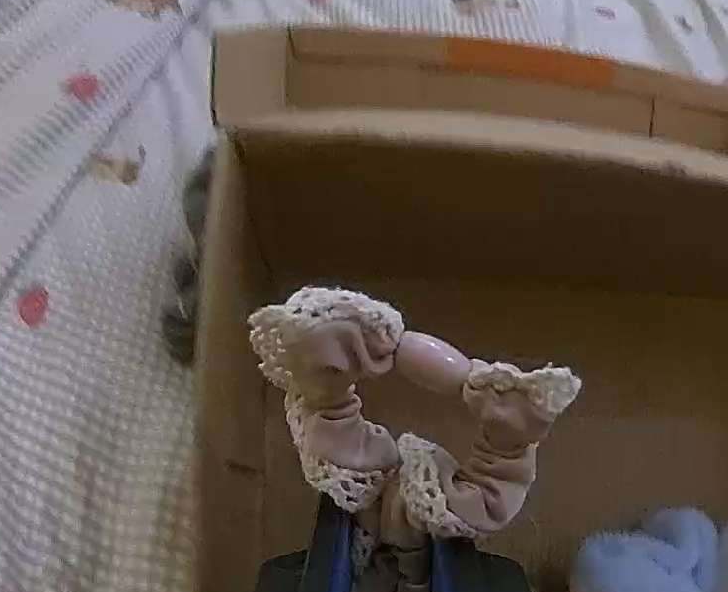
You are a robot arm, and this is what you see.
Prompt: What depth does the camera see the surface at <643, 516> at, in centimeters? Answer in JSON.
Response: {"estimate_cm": 22.5}

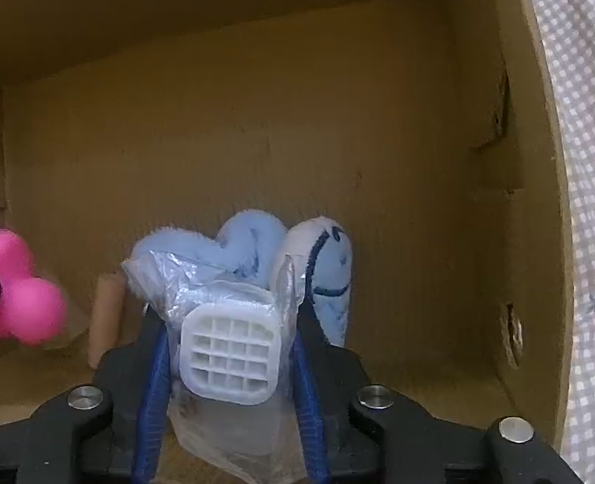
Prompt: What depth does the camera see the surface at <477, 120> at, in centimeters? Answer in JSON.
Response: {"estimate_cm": 18.4}

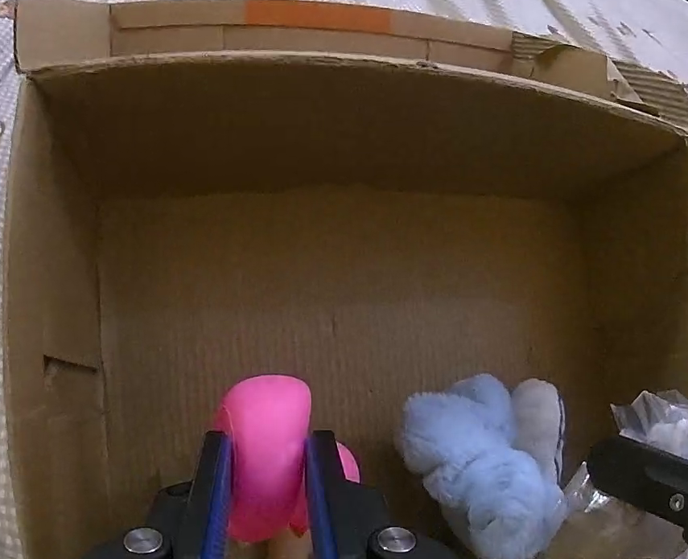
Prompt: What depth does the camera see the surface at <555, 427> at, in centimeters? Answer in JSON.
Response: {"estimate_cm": 20.3}

